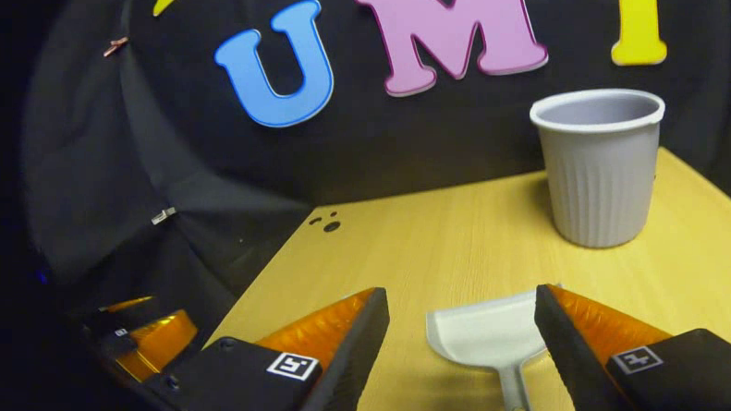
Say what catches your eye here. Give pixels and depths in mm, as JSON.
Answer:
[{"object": "bin", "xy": [600, 169], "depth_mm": 279}]

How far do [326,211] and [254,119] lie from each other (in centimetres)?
33.8

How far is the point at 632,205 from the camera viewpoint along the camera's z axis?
0.949 ft

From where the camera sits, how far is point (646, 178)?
10.24 inches

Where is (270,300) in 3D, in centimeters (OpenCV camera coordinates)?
(-20.5, 21.8, 55.4)

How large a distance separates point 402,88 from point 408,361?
525 mm

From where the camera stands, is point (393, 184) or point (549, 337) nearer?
point (549, 337)

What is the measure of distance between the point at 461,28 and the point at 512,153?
31.2 centimetres

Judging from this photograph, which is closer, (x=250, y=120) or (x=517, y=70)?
(x=517, y=70)

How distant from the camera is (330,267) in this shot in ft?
2.02

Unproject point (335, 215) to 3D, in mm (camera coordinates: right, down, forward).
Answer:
(-79, 31, 782)

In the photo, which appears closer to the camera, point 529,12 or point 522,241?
point 529,12

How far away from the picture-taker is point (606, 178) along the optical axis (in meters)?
0.28

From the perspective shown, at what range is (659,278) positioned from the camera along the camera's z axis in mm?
265

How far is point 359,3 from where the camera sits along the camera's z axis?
16.23 inches

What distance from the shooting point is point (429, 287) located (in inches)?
19.54

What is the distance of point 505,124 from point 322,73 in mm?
382

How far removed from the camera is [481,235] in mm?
548
